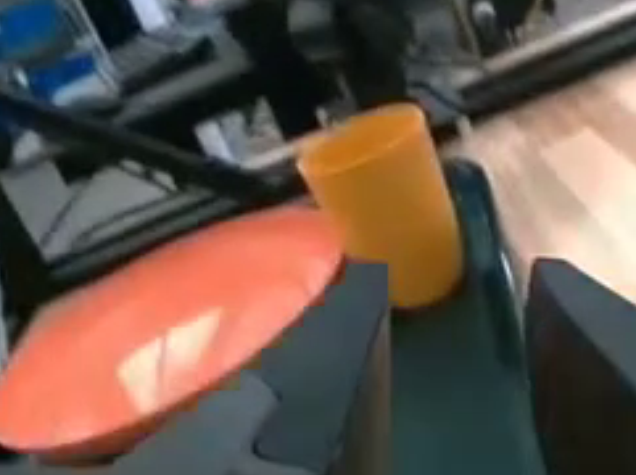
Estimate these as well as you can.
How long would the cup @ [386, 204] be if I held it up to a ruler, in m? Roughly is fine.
0.12 m.
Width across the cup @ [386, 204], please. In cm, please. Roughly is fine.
7 cm.
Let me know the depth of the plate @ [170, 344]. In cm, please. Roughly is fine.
58 cm.
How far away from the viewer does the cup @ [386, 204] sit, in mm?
473 mm.
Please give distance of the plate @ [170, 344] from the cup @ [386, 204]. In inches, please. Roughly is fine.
8 in.
